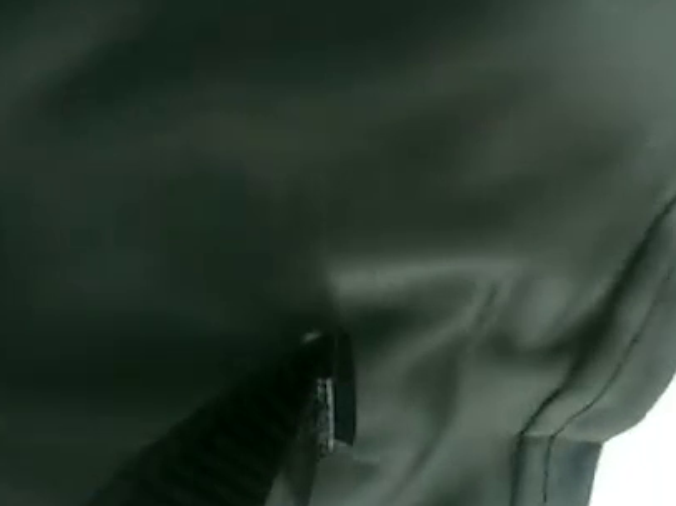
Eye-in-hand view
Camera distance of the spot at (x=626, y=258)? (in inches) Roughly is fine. 5
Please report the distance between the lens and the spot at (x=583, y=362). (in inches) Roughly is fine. 6
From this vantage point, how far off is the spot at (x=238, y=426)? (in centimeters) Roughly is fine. 11
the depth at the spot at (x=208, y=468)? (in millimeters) 99
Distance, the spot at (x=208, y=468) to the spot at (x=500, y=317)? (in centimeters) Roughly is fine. 6
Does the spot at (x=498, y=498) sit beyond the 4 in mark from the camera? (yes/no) yes
